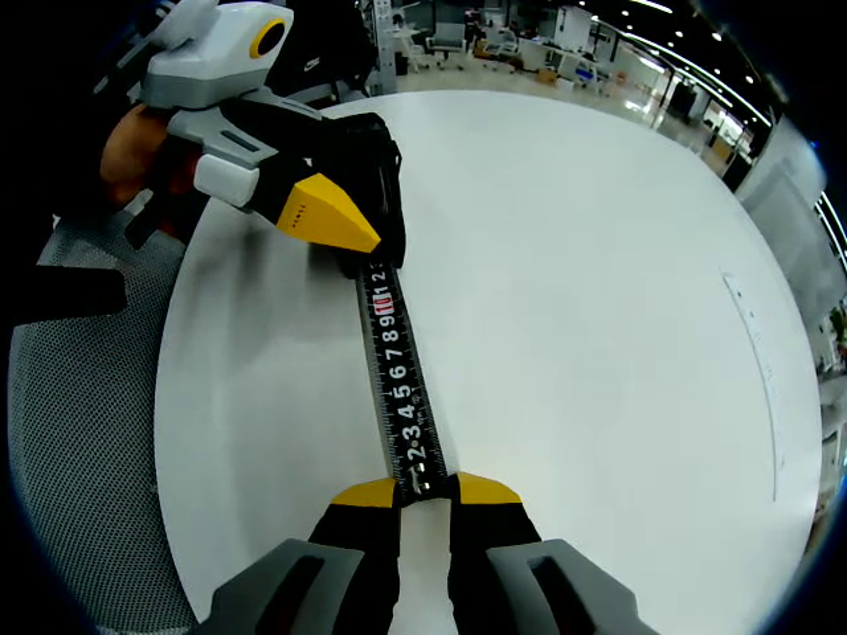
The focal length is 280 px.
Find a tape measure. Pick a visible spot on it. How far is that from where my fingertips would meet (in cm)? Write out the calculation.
Where the fingertips would meet: at (435, 466), depth ≈ 12.5 cm
Tape measure: at (404, 410), depth ≈ 11.9 cm
Ahead = object depth - fingertip depth = 11.9 - 12.5 = -0.6 cm
Right of the fingertips ≈ -1.4 cm
Down from the fingertips ≈ -3.0 cm
Distance = √(ahead² + right² + down²) = √((-0.6)² + (-1.4)² + (-3.0)²) = 3.4 cm
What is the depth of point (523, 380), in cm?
14.6
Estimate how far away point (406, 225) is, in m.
0.19
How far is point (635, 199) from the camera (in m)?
0.22
